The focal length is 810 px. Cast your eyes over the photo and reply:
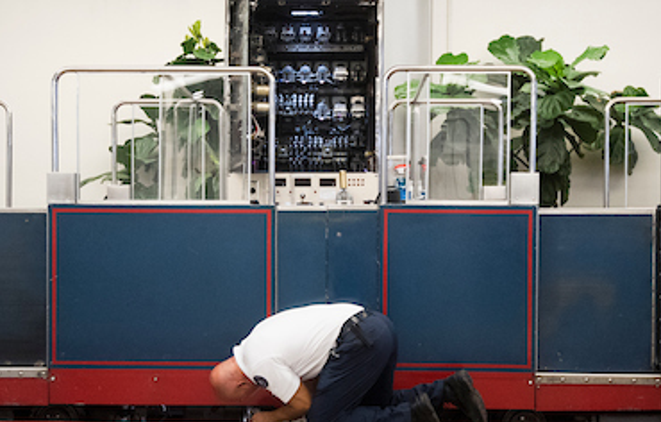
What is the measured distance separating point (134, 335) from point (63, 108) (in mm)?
5988

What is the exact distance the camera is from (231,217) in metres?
4.76

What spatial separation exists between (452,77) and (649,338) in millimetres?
3220

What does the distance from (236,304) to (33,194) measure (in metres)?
5.96

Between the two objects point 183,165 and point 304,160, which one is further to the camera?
point 304,160

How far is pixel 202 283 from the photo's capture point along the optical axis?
4.78 metres

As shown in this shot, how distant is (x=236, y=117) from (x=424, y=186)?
1655mm

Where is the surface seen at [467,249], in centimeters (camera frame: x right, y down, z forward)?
(80, 22, 478)

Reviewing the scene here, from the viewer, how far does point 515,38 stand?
9255 mm

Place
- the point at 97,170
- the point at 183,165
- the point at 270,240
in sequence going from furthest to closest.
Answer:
the point at 97,170 > the point at 183,165 > the point at 270,240

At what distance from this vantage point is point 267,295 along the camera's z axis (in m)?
4.78

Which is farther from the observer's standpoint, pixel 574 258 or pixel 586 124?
pixel 586 124

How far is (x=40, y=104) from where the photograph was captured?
990 centimetres

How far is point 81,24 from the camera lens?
9937 millimetres

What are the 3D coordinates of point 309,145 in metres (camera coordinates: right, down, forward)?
(-0.19, -0.60, 7.44)

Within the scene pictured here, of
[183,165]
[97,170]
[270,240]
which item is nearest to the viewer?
[270,240]

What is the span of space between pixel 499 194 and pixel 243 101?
2129mm

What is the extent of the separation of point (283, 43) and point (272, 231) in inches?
122

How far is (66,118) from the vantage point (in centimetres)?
988

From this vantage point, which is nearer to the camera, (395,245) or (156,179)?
(395,245)

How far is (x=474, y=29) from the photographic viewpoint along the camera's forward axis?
997 centimetres

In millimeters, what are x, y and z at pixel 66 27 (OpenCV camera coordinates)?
(-3300, -2291, 9917)

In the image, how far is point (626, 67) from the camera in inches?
392
